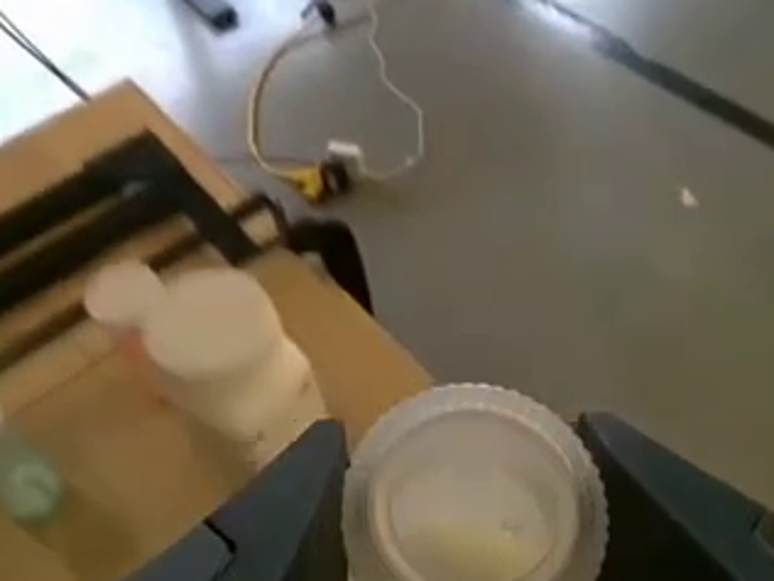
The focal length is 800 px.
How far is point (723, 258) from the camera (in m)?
1.570
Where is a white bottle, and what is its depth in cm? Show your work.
Position in the image: (231, 364)
Opposite edges: (170, 401), (283, 333)
Span in the image = sqrt((283 - 170)**2 + (401 - 333)**2) = 132 px
Real span ~ 4.2 cm
Distance from the camera = focal length * real span / span in the image = 800 * 4.2 / 132 = 25.5 cm
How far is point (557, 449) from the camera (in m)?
0.089
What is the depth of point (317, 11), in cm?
226.0
